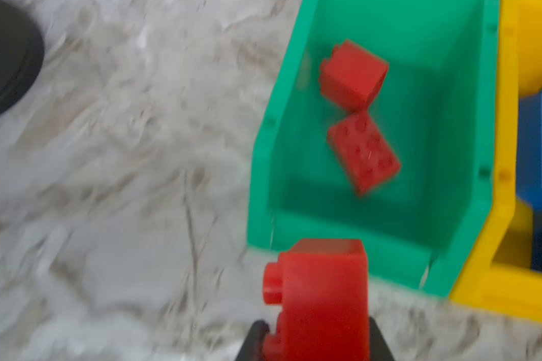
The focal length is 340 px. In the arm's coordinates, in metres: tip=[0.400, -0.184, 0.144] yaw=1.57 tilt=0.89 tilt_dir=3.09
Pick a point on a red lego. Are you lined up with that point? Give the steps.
Red lego: pixel (321, 317)
Going straight down, the gripper lands at: (312, 336)
Offset right in the picture ≈ 0.000 m
Offset up in the picture ≈ 0.005 m
Picture right, in the arm's axes = (cos(yaw), sin(yaw)) = (cos(1.57), sin(1.57)) = (0.001, 1.000)
Picture up, in the arm's axes = (-sin(yaw), cos(yaw)) = (-1.000, 0.001)
Move = offset right × picture right + offset up × picture up = 0.000 × (0.001, 1.000) + 0.005 × (-1.000, 0.001) = (-0.005, 0.000) m
Goal = tip + move = (0.400, -0.184) + (-0.005, 0.000) = (0.395, -0.184) m
Distance to move = √((-0.005)² + 0.000²) = 0.005 m
Lined up (within 0.02 m)? 0.005 < 0.02, so yes
